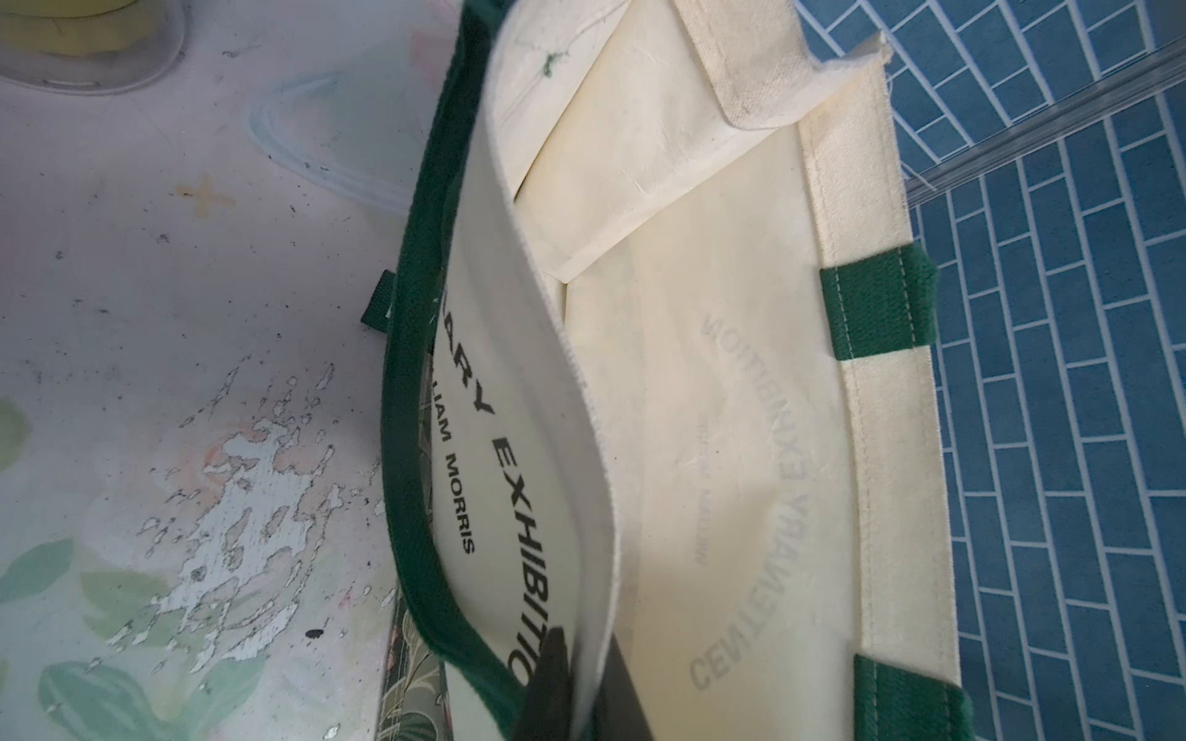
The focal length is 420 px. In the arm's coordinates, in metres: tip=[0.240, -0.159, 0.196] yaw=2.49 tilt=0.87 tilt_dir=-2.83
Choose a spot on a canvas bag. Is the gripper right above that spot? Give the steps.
Canvas bag: at (661, 315)
Spot straight below the gripper: (407, 531)
Error right in the picture ~ 0.116 m
Error up in the picture ~ 0.120 m
Picture right, in the arm's axes = (cos(yaw), sin(yaw)) = (cos(2.49), sin(2.49)) = (-0.795, 0.606)
Picture up, in the arm's axes = (-sin(yaw), cos(yaw)) = (-0.606, -0.795)
Move = error right * picture right + error up * picture up = 0.116 * (-0.795, 0.606) + 0.120 * (-0.606, -0.795) = (-0.165, -0.025) m
Target = tip + move = (0.240, -0.159) + (-0.165, -0.025) = (0.075, -0.184) m
Length of the move = sqrt((-0.165)**2 + (-0.025)**2) = 0.167 m
Lined up (within 0.02 m)? 0.167 >= 0.02, so no
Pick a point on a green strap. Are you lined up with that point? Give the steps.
Green strap: at (879, 291)
Spot straight below the gripper: (407, 531)
Error right in the picture ~ 0.125 m
Error up in the picture ~ 0.097 m
Picture right, in the arm's axes = (cos(yaw), sin(yaw)) = (cos(2.49), sin(2.49)) = (-0.795, 0.606)
Picture up, in the arm's axes = (-sin(yaw), cos(yaw)) = (-0.606, -0.795)
Move = error right * picture right + error up * picture up = 0.125 * (-0.795, 0.606) + 0.097 * (-0.606, -0.795) = (-0.158, -0.001) m
Target = tip + move = (0.240, -0.159) + (-0.158, -0.001) = (0.082, -0.160) m
Length of the move = sqrt((-0.158)**2 + (-0.001)**2) = 0.158 m
Lined up (within 0.02 m)? 0.158 >= 0.02, so no
